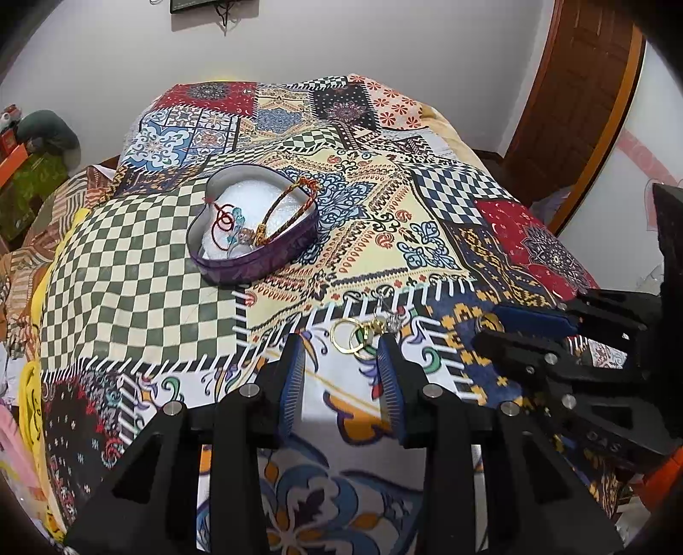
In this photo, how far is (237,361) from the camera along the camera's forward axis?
145 millimetres

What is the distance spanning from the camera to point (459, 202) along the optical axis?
26.6 centimetres

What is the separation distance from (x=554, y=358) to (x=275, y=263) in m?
0.19

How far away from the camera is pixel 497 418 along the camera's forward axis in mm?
62

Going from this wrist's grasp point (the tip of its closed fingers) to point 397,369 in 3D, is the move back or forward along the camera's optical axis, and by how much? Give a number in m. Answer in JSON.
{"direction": "back", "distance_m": 0.038}

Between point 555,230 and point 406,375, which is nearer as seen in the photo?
point 406,375

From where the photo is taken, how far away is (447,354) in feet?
0.43

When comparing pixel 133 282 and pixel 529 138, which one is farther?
pixel 529 138

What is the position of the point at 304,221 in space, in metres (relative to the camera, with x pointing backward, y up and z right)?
(-0.183, 0.038, -0.027)

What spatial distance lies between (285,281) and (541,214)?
164.5cm

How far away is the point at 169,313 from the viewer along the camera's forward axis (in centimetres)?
16.2

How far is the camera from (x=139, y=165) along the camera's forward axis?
29.2 cm

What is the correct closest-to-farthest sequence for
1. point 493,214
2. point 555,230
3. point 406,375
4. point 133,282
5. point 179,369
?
point 406,375 < point 179,369 < point 133,282 < point 493,214 < point 555,230

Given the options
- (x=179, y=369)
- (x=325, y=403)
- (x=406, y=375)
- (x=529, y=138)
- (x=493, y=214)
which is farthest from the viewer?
(x=529, y=138)

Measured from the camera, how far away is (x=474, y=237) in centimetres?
23.3

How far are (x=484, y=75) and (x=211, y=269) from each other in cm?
199.4

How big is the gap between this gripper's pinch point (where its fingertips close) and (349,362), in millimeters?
10

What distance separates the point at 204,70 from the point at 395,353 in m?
1.44

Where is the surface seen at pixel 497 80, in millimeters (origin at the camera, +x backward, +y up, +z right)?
(-1223, 1382, 1095)

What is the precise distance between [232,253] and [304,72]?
1342 millimetres

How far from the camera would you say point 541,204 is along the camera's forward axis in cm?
123.5

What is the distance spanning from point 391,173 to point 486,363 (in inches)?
7.59

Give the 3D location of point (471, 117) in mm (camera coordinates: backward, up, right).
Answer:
(-1493, 1150, 941)

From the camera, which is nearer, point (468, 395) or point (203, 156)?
point (468, 395)

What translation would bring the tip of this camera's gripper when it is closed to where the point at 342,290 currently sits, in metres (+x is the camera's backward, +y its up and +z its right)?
(-0.023, 0.026, 0.000)

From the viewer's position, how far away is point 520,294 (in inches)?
7.21

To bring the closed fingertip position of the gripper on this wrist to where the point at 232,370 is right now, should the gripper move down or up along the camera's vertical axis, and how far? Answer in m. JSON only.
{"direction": "down", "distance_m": 0.022}
